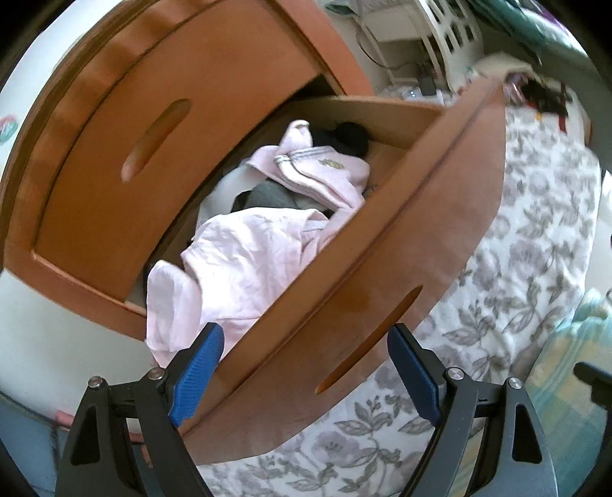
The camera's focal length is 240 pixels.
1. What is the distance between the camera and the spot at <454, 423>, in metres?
Around 0.045 metres.
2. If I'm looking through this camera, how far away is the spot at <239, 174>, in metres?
Looks like 0.228 metres.
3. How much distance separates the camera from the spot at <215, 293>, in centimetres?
Roughly 14.4 centimetres.
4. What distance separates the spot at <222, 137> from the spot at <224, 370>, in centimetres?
approx 20.9 centimetres
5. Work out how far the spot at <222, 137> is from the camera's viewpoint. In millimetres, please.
I'd estimate 200 millimetres.
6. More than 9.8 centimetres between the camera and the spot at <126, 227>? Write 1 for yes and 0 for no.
1
